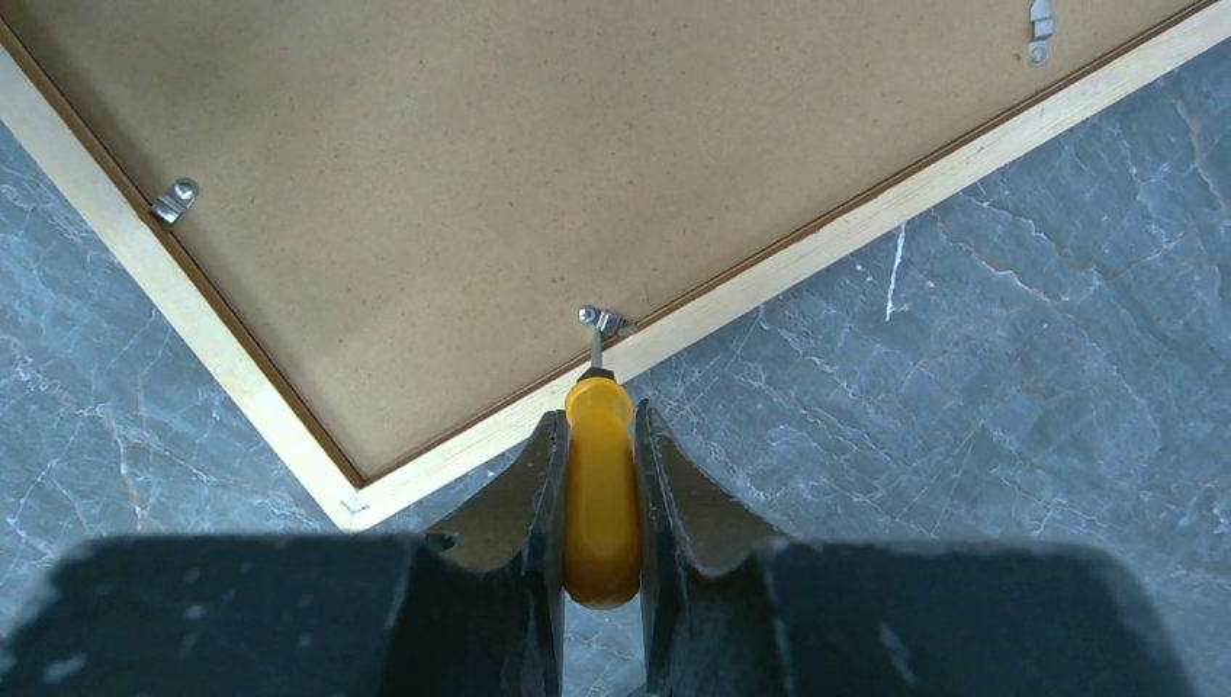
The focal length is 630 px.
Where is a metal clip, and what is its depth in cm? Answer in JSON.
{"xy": [173, 204], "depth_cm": 20.5}
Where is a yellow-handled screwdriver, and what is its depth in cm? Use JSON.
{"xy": [600, 478], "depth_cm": 9.9}
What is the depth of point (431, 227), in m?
0.223
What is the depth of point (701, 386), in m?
0.264
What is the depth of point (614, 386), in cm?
14.1
